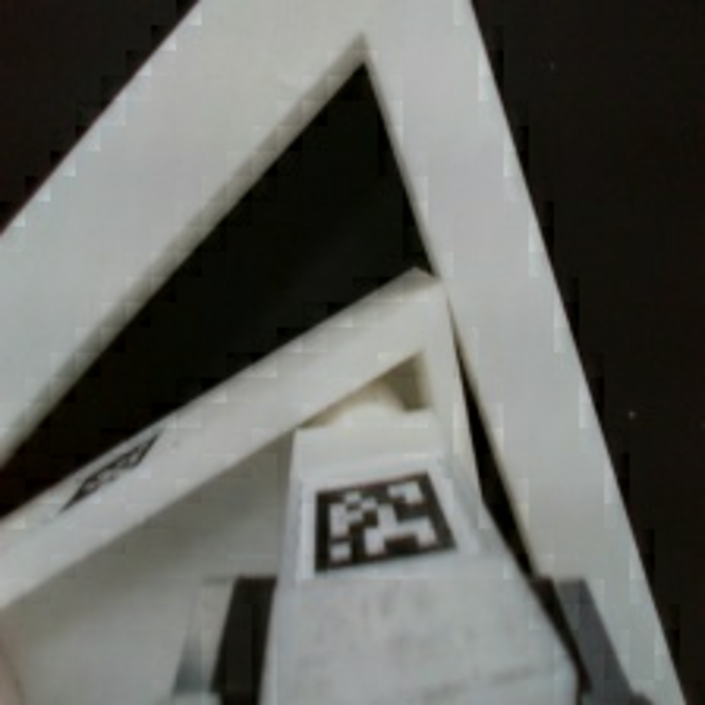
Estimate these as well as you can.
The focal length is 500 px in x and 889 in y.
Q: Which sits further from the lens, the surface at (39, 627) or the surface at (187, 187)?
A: surface at (39, 627)
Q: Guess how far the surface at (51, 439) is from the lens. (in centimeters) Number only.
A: 14.2
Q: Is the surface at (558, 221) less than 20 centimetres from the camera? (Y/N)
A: Y
